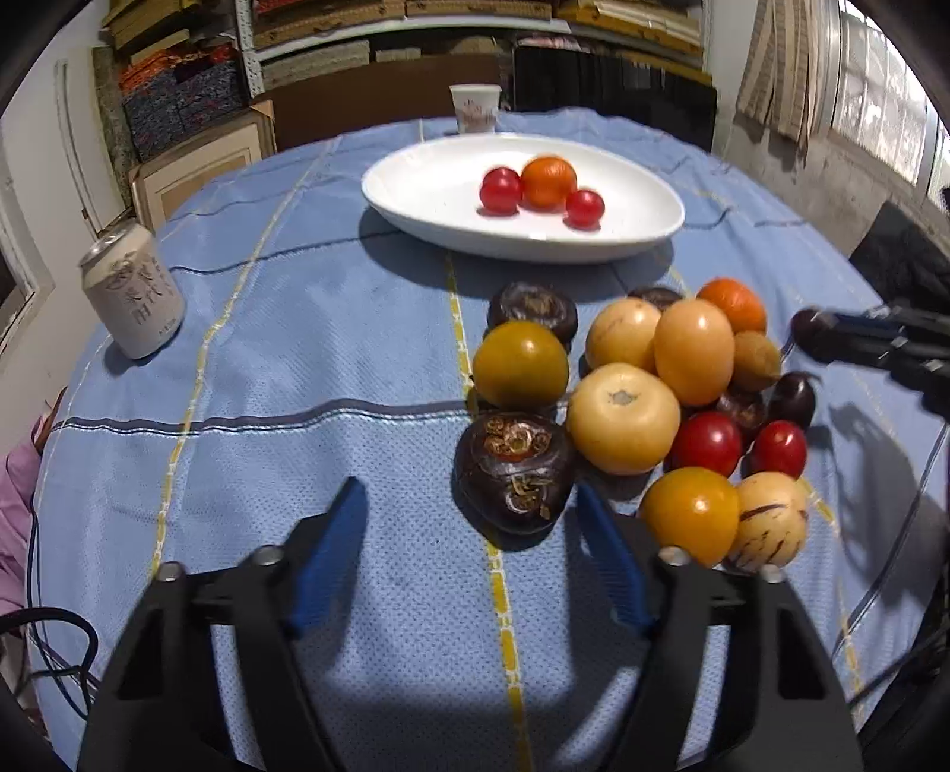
Sorting items by how far they are from the camera, farthest first, does the dark chestnut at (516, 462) come after the paper cup?
1) no
2) yes

2

Ranked by vertical place in the image, with rank 1 nearest the top edge, which of the paper cup or the dark chestnut has the lower-numbered rank?
1) the paper cup
2) the dark chestnut

1

Using screen coordinates where y increases downward, is the dy needed to move a cursor from the dark chestnut to the paper cup positive or negative?
1) negative
2) positive

1

Is the sign of range_to(the paper cup) minus range_to(the dark chestnut) negative or positive?
1) positive
2) negative

1

